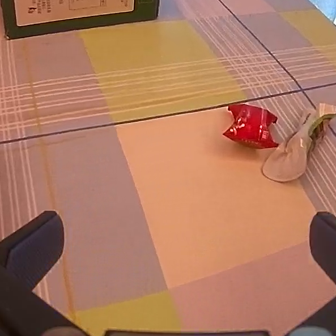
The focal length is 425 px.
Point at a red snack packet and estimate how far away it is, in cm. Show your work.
Position in the image: (250, 126)
Edge pixels: (248, 147), (256, 105)
Size in the image = sqrt((256 - 248)**2 + (147 - 105)**2) = 43 px
Physical size ~ 4.1 cm
Distance from the camera = focal length * physical size / size in the image = 425 * 4.1 / 43 = 40.5 cm
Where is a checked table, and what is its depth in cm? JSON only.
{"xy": [211, 204], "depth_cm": 35.4}
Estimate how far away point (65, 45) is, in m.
0.49
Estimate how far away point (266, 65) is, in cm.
51.4
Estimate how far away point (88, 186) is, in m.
0.35
